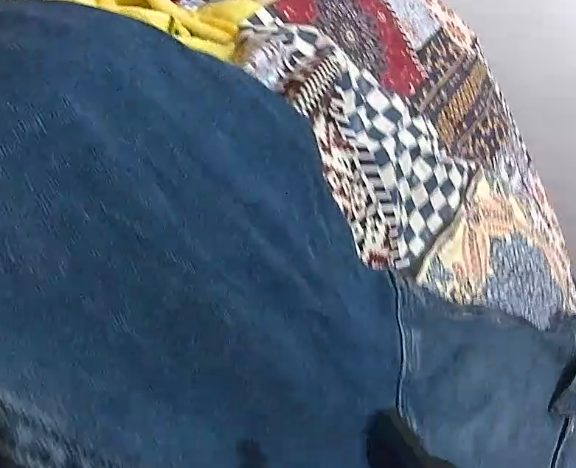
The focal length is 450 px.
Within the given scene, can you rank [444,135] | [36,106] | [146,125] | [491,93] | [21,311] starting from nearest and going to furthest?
[21,311] < [36,106] < [146,125] < [444,135] < [491,93]

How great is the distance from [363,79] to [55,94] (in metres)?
0.250

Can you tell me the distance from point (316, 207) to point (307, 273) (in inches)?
1.36

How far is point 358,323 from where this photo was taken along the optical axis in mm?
211

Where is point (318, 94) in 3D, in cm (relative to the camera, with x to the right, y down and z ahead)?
(2.0, -8.2, 25.9)

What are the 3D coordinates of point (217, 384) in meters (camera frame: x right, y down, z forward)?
(-0.020, 0.044, 0.128)

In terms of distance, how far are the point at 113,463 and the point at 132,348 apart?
0.030 meters

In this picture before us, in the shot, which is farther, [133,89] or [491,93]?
[491,93]

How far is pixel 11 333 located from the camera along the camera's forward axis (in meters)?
0.084

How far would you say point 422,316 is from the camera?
10.82 inches

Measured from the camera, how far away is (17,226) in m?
0.093

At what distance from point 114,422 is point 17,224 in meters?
0.055

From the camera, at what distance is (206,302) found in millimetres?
133

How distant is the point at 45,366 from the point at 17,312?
0.014 metres

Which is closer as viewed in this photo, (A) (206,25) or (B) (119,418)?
(B) (119,418)

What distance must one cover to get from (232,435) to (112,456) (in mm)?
43

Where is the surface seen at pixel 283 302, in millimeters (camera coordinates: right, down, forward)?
(-1, 24, 161)

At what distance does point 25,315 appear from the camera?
0.289 ft

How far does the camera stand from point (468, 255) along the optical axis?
1.219 feet

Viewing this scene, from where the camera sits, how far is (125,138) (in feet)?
0.410

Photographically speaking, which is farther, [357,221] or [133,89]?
[357,221]

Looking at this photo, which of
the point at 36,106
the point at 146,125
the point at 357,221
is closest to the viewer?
the point at 36,106

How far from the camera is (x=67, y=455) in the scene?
0.086 meters
